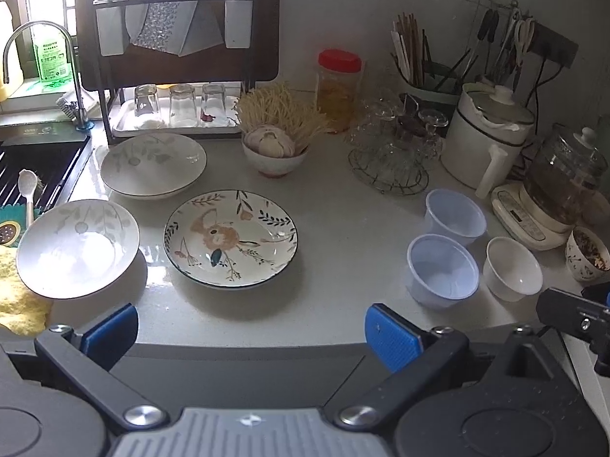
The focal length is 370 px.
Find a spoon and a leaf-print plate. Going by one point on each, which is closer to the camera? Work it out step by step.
Spoon: at (27, 181), depth ≈ 66.4 cm
Leaf-print plate: at (222, 238), depth ≈ 52.2 cm
Compare the depths: 52.2 < 66.4
Answer: leaf-print plate
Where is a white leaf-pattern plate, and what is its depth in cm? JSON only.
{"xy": [151, 166], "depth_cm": 64.2}
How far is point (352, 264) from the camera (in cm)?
51.2
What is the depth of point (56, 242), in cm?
49.2
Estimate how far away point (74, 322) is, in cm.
41.5
